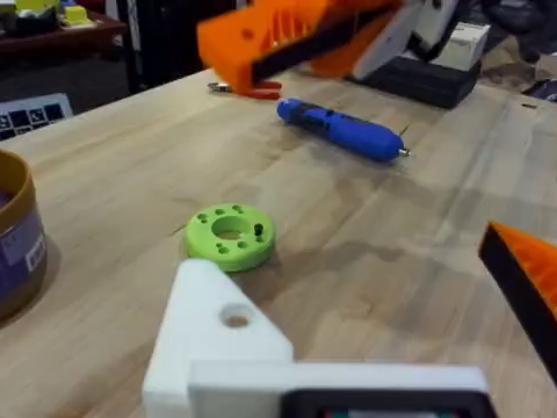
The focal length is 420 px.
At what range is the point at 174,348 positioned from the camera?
0.118 meters

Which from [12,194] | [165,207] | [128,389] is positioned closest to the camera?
[128,389]

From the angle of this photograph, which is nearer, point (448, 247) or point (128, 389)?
point (128, 389)

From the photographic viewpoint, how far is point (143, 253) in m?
0.416

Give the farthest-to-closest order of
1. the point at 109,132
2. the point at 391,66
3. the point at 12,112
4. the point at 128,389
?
1. the point at 12,112
2. the point at 391,66
3. the point at 109,132
4. the point at 128,389

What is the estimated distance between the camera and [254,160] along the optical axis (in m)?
0.574

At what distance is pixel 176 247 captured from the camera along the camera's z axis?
426mm

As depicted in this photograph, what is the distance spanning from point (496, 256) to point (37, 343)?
0.327 metres

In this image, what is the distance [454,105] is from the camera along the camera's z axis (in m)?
0.751

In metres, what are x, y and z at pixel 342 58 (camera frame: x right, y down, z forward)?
(0.041, -0.096, 0.271)

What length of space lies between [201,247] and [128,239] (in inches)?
3.47

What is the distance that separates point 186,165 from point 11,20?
1193 millimetres

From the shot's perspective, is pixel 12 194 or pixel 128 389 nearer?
pixel 128 389

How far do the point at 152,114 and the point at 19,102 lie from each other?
1.031 meters

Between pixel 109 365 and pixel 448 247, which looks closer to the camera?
pixel 109 365

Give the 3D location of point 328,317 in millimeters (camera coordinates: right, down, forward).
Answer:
(44, 93, 362)

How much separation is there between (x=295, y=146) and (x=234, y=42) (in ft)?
1.291

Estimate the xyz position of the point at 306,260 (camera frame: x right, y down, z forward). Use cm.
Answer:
(2.8, 5.1, 41.8)

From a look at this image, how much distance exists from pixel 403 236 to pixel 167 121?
40.4 centimetres

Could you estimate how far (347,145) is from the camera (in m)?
0.600

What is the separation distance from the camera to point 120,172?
0.534 metres

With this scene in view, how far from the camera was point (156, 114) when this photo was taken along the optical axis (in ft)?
2.222

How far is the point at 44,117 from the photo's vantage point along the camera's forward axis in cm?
149.8
